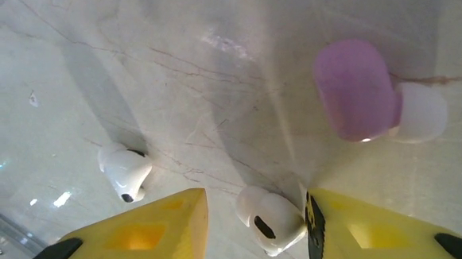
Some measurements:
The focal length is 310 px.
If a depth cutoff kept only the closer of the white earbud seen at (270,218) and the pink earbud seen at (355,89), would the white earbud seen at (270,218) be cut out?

Yes.

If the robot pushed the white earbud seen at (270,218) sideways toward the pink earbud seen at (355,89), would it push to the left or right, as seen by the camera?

Right.

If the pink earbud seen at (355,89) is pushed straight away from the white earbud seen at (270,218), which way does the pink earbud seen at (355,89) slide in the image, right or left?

Right.

